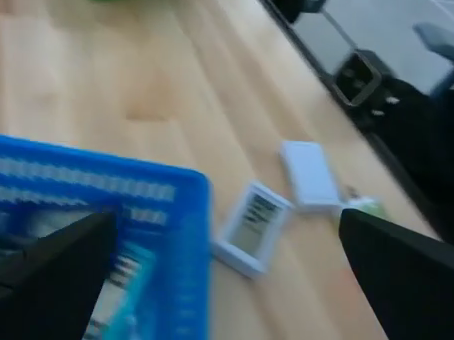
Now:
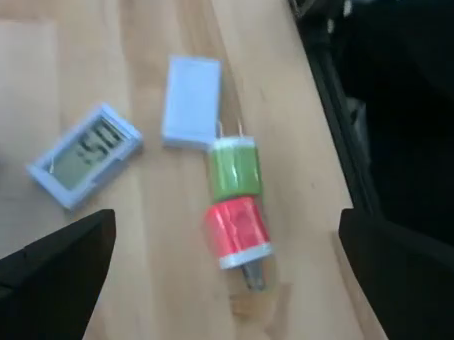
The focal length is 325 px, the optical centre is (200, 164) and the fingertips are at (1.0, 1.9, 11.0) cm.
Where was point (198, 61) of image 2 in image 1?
[304, 142]
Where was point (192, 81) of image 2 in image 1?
[308, 159]
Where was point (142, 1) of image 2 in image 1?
[235, 99]
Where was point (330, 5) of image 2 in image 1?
[374, 97]
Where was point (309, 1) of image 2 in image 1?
[362, 95]
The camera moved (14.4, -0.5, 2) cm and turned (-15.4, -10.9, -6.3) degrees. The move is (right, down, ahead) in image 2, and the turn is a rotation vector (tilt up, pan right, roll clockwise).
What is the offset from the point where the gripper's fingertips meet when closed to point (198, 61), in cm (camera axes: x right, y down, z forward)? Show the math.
In image 1: (304, 142)
Lens distortion: small
Corrected for the turn = (304, 142) rotated by (15.4, 10.9, 6.3) degrees = (393, 61)
Shift in x = 393 − 198 = 195 px
Pixels from centre = 393 − 200 = 193 px
Depth = (focal length × move right − pixels from centre × move ahead) ÷ shift = (325 × 14.4 − 193 × 2) ÷ 195 = (4680 − 386) ÷ 195 = 4294 ÷ 195 = 22.0 cm
Right of the camera = (x − centre x) × depth ÷ focal length = (198 − 200) × 22.0 ÷ 325 = -0.1 cm
Down from the camera = (y − centre y) × depth ÷ focal length = (61 − 164) × 22.0 ÷ 325 = -7.0 cm
From the fingertips = (right, down, depth) − fingertips = (-0.1, -7.0, 22.0) − (1.0, 1.9, 11.0) = (-1.1, -8.9, 11.0) cm
Would closing now pinch that exact spot? no
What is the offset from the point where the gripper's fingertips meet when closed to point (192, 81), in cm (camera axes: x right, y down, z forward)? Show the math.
In image 1: (308, 159)
Lens distortion: small
Corrected for the turn = (308, 159) rotated by (15.4, 10.9, 6.3) degrees = (393, 82)
Shift in x = 393 − 192 = 201 px
Pixels from centre = 393 − 200 = 193 px
Depth = (focal length × move right − pixels from centre × move ahead) ÷ shift = (325 × 14.4 − 193 × 2) ÷ 201 = (4680 − 386) ÷ 201 = 4294 ÷ 201 = 21.4 cm
Right of the camera = (x − centre x) × depth ÷ focal length = (192 − 200) × 21.4 ÷ 325 = -0.5 cm
Down from the camera = (y − centre y) × depth ÷ focal length = (81 − 164) × 21.4 ÷ 325 = -5.5 cm
From the fingertips = (right, down, depth) − fingertips = (-0.5, -5.5, 21.4) − (1.0, 1.9, 11.0) = (-1.5, -7.4, 10.4) cm
Would closing now pinch that exact spot? no
